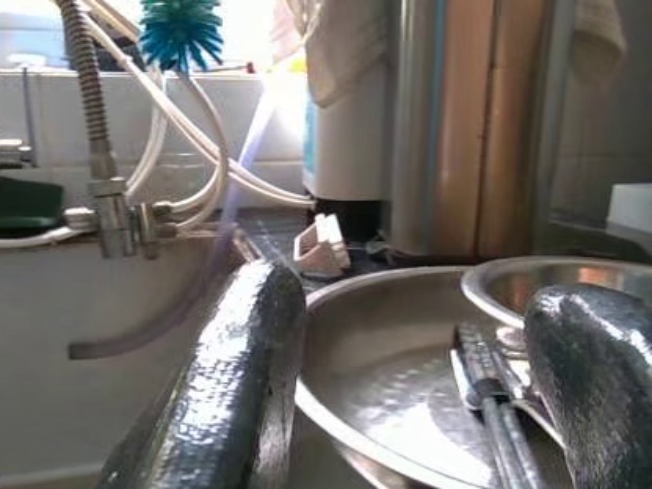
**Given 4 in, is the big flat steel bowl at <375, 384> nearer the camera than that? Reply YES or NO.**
NO

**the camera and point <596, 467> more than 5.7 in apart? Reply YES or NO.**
NO

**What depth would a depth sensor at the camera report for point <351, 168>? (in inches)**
about 20.1 in

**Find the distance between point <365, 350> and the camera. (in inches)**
about 10.2 in

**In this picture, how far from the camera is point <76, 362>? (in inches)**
about 22.1 in

